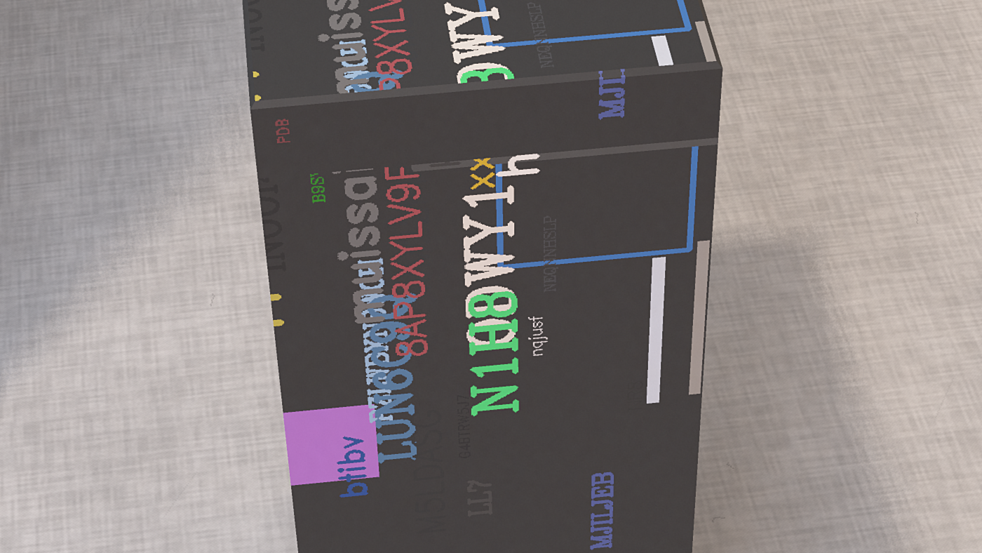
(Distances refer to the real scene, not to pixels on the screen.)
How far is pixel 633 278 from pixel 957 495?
7.17 inches

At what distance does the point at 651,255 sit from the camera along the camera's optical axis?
0.358 meters

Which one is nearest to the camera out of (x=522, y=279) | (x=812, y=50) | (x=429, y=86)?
(x=429, y=86)

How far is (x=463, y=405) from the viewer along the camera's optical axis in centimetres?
37.5

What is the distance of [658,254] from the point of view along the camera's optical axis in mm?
358

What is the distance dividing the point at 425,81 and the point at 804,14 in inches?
12.86

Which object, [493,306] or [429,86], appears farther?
[493,306]

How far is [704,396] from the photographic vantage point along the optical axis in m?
0.541

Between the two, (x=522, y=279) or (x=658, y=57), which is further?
(x=522, y=279)

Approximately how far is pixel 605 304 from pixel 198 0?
0.314m

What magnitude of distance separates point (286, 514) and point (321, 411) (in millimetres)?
149

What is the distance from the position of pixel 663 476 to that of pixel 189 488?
161mm

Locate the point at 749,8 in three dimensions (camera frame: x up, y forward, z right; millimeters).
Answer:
(72, 646, 69)

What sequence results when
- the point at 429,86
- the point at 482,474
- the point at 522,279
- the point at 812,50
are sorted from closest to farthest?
the point at 429,86 < the point at 522,279 < the point at 482,474 < the point at 812,50

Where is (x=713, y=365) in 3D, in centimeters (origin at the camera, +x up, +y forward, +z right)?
(-2.0, 54.8, 5.1)

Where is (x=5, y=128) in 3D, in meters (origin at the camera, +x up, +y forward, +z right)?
(0.038, 0.614, -0.124)

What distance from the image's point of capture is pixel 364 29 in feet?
1.122

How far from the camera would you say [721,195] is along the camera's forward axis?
591 millimetres

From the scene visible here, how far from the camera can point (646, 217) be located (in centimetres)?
35.3

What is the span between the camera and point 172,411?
54.0 cm

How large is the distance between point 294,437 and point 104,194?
232 millimetres

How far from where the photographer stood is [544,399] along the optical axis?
0.377 m
